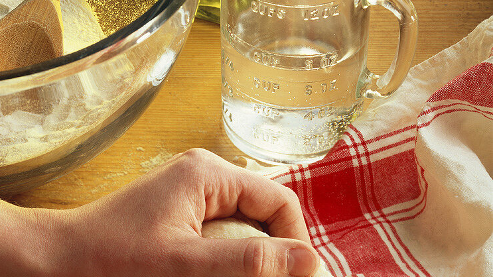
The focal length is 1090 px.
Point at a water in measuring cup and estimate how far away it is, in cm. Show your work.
Pixel: (288, 97)
Edges: (222, 103), (356, 91)
Size in pixels = √((356 − 222)² + (103 − 91)²) = 135 px
Real size ≈ 8.9 cm
Depth = focal length × real size ÷ size in pixels = 1090 × 8.9 ÷ 135 = 71.9 cm
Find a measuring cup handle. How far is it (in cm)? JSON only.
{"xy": [405, 38], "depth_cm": 69.8}
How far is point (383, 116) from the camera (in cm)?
72.9
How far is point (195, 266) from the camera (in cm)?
58.3
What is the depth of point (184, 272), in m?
0.586
